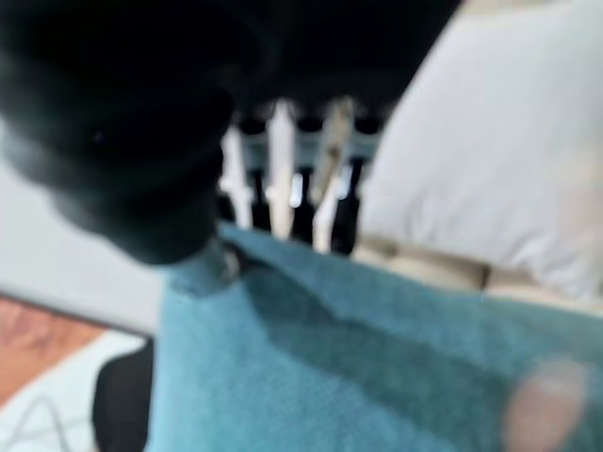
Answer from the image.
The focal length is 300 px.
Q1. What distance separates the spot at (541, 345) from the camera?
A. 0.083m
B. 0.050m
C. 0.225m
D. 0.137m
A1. A

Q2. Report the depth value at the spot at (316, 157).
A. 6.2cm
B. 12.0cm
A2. B

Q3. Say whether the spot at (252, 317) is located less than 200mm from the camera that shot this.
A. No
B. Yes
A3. B

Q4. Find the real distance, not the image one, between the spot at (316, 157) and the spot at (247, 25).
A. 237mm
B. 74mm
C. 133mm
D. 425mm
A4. B

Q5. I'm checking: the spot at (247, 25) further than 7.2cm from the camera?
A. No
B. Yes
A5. A

